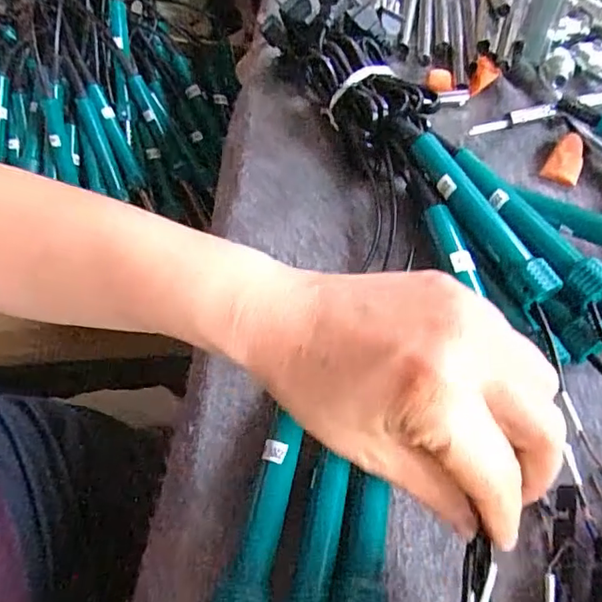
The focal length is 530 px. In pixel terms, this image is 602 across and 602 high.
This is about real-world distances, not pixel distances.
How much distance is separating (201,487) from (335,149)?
0.24 meters

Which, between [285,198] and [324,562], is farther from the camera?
[285,198]

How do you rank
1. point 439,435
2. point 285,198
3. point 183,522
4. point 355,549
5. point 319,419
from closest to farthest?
point 439,435
point 319,419
point 355,549
point 183,522
point 285,198

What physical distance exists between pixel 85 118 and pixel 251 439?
0.45m

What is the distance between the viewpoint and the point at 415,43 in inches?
17.46

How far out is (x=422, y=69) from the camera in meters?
0.42

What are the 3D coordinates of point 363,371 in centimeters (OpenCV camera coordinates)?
(2.2, 2.4, 18.5)

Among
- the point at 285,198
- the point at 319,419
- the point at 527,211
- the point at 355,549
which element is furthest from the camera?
the point at 285,198

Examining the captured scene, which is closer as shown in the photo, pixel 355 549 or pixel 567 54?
pixel 355 549

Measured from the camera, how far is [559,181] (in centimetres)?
36.3

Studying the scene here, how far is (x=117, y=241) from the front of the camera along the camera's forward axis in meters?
0.24

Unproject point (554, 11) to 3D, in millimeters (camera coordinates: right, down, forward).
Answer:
(178, -203, 371)

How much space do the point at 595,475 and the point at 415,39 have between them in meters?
0.36

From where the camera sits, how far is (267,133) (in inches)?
15.73

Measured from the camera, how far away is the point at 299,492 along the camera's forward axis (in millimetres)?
259

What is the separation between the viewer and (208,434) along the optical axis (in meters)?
0.29

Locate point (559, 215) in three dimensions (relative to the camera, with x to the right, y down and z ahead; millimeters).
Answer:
(158, -52, 323)

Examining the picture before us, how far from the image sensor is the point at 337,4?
0.38m

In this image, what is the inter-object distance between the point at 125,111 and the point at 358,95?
1.113ft

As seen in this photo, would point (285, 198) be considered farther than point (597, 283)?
Yes

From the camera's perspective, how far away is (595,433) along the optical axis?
277mm

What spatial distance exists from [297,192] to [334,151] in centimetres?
4.3

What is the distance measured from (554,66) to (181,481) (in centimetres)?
39.2
